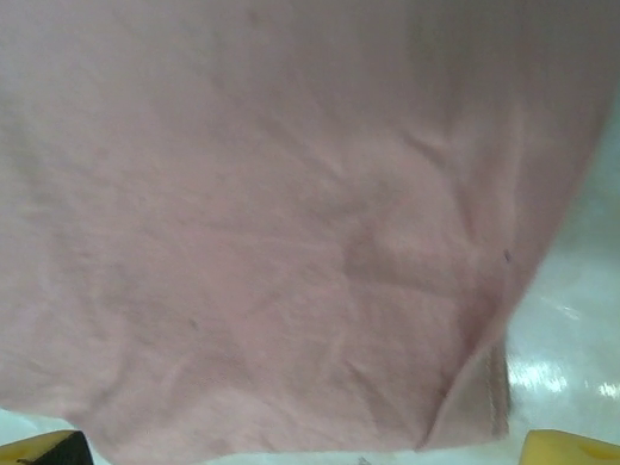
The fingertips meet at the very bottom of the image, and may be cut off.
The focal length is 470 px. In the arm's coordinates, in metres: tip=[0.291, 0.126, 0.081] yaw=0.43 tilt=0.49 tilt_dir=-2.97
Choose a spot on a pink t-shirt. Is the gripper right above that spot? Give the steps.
Pink t-shirt: at (255, 200)
Going straight down, the gripper lands at: (404, 320)
Error right in the image ~ -0.054 m
Error up in the image ~ 0.037 m
Image right, in the arm's axes = (cos(yaw), sin(yaw)) = (cos(0.43), sin(0.43)) = (0.909, 0.417)
Image up, in the arm's axes = (-sin(yaw), cos(yaw)) = (-0.417, 0.909)
Move = error right * image right + error up * image up = -0.054 * (0.909, 0.417) + 0.037 * (-0.417, 0.909) = (-0.065, 0.011) m
Goal = tip + move = (0.291, 0.126) + (-0.065, 0.011) = (0.226, 0.137) m
Distance to move = sqrt((-0.065)**2 + 0.011**2) = 0.066 m
Lined up (within 0.02 m)? 0.066 >= 0.02, so no
